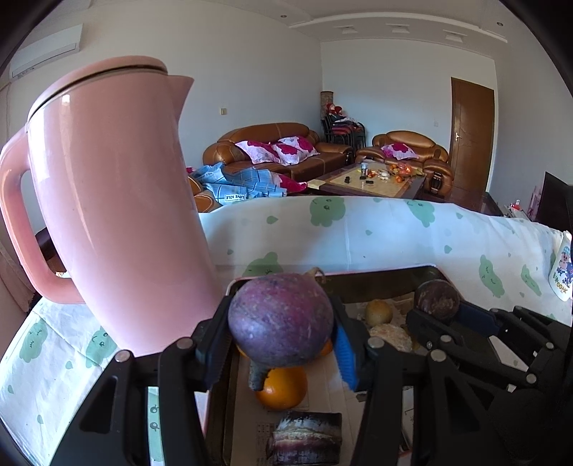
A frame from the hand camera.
[request] Looking at the picture, what's the actual width of the large purple round fruit at <281, 317>?
[reply] 0.044 m
[request] Compute the norm of the vector from the large purple round fruit at <281, 317> to the tall pink kettle at <110, 208>.
[reply] 0.113 m
[request] How far back from the lens is the tall pink kettle at <110, 208>?
[reply] 0.099 m
